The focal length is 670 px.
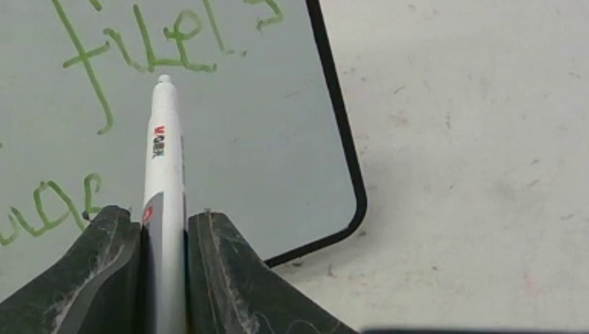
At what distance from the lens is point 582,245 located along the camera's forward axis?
38.0cm

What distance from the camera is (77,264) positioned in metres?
0.100

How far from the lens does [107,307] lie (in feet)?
0.282

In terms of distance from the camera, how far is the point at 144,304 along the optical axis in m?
0.108

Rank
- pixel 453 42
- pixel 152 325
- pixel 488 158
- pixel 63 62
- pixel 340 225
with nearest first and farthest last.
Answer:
pixel 152 325
pixel 63 62
pixel 340 225
pixel 488 158
pixel 453 42

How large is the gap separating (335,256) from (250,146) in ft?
0.305

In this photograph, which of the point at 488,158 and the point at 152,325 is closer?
the point at 152,325

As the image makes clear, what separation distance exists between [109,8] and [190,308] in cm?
20.3

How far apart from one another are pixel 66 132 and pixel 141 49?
0.052 metres

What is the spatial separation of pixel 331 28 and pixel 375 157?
4.81 inches

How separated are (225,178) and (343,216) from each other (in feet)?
0.230

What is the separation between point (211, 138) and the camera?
1.051 ft

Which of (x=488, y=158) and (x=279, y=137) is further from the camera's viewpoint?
(x=488, y=158)

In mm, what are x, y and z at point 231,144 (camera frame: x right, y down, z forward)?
(-32, -11, 325)

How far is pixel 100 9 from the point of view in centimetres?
27.9

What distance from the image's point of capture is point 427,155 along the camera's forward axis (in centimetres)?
42.4

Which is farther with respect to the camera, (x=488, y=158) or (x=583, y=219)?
(x=488, y=158)

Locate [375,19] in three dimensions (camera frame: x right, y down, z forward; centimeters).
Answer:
(5.7, -10.8, 50.0)

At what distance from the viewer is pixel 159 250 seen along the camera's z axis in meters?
0.121

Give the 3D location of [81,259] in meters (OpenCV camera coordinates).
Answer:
(-0.034, 0.015, 0.103)

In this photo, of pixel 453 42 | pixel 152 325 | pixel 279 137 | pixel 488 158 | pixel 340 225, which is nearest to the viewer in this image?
pixel 152 325

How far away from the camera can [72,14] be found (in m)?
0.276

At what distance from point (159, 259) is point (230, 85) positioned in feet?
0.661
